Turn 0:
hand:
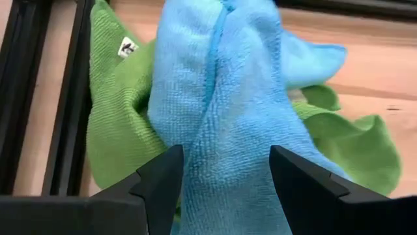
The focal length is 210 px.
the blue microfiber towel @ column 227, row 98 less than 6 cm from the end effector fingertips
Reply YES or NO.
YES
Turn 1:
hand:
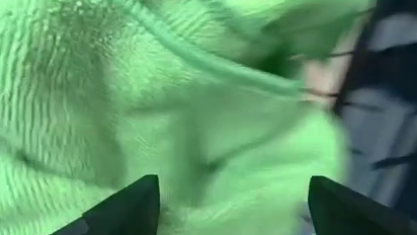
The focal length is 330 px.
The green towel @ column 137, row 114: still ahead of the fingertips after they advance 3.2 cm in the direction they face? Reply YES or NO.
NO
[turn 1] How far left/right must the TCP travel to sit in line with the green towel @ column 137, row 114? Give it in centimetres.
Roughly 3.5 cm left for the green towel @ column 137, row 114.
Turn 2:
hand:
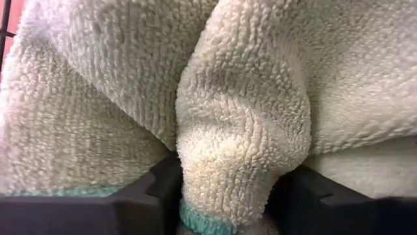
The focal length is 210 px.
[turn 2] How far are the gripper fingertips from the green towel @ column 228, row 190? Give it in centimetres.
Close to 4.6 cm.
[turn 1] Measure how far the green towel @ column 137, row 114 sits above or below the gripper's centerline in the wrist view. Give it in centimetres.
A correction of 2.3 cm up.
